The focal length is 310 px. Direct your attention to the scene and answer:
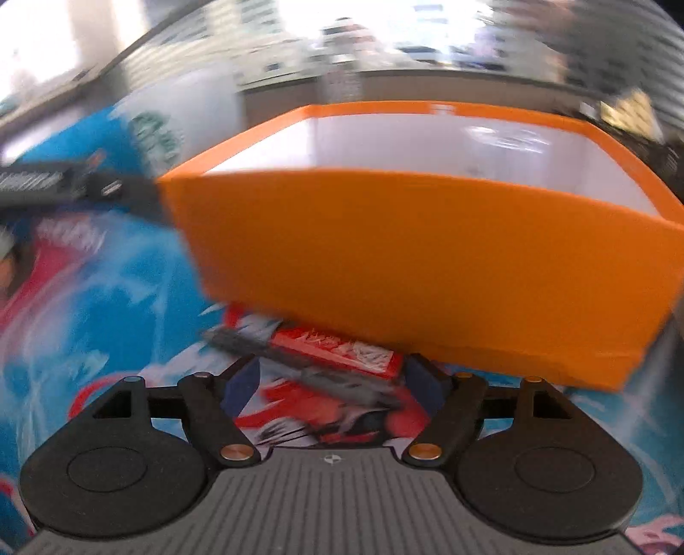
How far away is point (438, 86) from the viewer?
335 millimetres

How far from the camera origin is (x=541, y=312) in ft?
0.35

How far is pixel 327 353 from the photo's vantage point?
0.549 feet

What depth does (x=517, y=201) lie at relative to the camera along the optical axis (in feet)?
0.29

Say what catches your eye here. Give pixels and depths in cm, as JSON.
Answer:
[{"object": "red flat packet", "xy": [338, 350], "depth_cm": 16.8}, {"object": "orange box", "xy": [428, 265], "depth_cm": 12.1}]

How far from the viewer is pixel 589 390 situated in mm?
122

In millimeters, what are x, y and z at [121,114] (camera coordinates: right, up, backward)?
(-225, 183, -255)

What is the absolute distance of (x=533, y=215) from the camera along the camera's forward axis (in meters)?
0.09

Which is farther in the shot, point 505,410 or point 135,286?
point 135,286

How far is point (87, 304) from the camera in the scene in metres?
0.26

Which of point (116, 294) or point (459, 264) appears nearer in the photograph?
point (459, 264)

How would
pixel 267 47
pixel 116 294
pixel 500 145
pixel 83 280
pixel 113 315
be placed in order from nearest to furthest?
pixel 500 145, pixel 113 315, pixel 116 294, pixel 83 280, pixel 267 47

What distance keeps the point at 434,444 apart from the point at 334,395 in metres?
0.10

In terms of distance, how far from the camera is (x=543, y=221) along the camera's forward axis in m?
0.09

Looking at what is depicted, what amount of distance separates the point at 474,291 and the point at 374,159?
0.734 ft

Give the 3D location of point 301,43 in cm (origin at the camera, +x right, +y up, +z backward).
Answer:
(-4.3, 36.3, -38.1)

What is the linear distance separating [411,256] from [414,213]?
19 millimetres

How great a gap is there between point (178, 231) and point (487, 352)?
19.5cm
